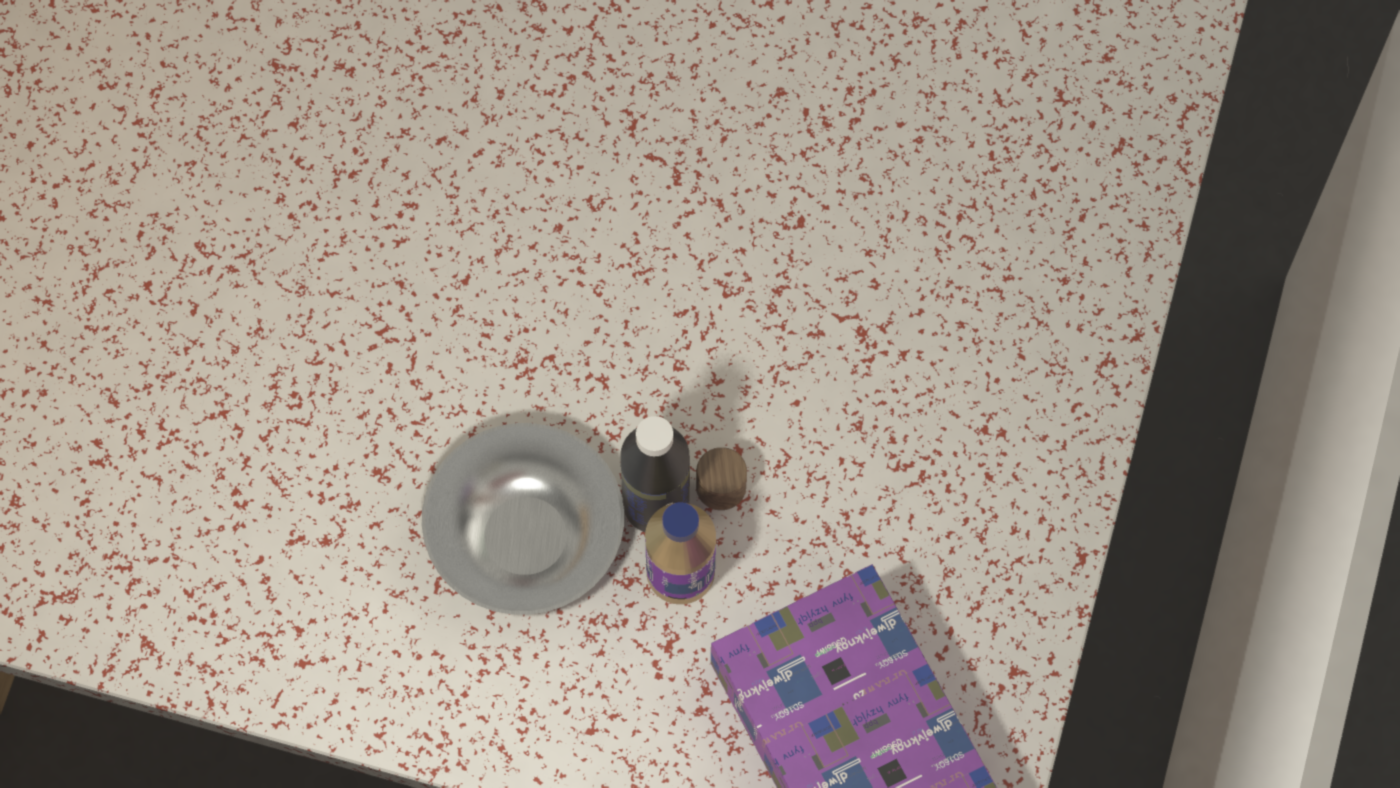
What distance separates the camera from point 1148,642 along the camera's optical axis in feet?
12.451

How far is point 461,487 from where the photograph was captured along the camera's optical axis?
2933mm

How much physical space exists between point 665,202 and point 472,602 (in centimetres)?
42.3

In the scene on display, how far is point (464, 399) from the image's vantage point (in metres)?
2.985

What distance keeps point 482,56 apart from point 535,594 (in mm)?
516

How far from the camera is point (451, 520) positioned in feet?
9.599

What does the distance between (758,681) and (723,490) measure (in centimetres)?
17.7

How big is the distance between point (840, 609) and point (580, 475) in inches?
10.15

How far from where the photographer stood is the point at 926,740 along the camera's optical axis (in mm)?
2815

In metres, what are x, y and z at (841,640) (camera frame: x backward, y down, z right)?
(-2.845, 0.204, 0.117)

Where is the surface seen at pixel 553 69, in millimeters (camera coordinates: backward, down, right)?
(-3099, -293, -132)

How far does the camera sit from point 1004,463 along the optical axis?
2967 mm

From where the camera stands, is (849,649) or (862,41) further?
(862,41)

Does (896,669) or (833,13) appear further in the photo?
(833,13)

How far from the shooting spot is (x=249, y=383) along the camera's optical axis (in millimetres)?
2990

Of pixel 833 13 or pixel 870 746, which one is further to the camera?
pixel 833 13

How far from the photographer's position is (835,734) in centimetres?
281.7

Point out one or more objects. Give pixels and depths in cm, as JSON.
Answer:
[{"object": "bottle", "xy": [680, 553], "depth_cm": 281.9}, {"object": "cylinder", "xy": [721, 478], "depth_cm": 291.6}]
